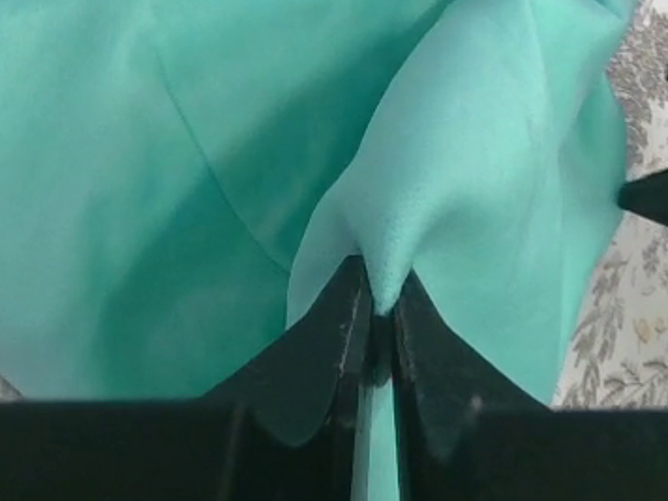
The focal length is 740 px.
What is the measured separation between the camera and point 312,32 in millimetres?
234

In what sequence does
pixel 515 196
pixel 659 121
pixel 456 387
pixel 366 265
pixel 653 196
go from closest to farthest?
pixel 456 387
pixel 366 265
pixel 515 196
pixel 653 196
pixel 659 121

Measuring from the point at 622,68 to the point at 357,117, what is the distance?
209 millimetres

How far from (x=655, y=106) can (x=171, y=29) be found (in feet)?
1.005

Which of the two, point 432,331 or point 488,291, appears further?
point 488,291

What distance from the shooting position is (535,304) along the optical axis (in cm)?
18.7

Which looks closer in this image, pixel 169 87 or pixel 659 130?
pixel 169 87

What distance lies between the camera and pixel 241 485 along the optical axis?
35mm

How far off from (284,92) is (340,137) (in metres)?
0.025

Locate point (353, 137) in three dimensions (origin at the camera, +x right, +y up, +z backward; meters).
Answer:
(0.007, 0.038, -0.247)

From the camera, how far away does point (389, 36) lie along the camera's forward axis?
247mm

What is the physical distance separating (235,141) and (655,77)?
290 mm

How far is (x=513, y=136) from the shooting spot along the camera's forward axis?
0.168 meters

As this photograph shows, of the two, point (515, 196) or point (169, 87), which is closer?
point (515, 196)

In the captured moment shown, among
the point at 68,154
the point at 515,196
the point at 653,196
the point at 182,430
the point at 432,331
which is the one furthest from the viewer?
the point at 653,196

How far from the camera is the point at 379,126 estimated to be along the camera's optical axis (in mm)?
162

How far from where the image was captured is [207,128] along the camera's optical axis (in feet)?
0.722

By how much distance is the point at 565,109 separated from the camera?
197mm

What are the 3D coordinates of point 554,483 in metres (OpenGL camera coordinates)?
(0.009, -0.010, -0.031)

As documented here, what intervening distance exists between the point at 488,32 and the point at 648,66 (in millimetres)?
260

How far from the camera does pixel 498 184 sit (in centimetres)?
16.1

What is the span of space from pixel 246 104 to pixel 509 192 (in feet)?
0.314

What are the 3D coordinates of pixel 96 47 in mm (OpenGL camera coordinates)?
(-63, 54, -197)
